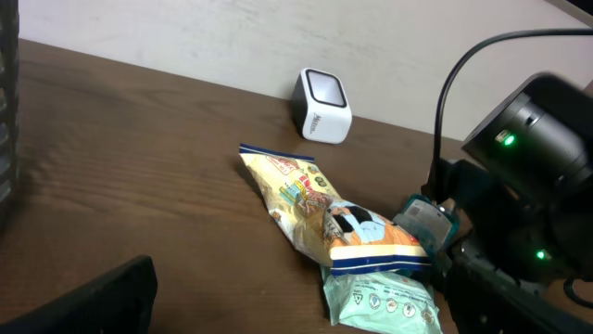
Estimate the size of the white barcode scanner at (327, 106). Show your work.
Real size ≈ 11.1 cm
Edge pixels: (292, 101), (351, 111)
Size in the image = √((351 − 292)² + (111 − 101)²) = 60 px
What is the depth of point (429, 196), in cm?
29.4
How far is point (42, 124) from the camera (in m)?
0.33
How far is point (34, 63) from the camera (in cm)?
41.6
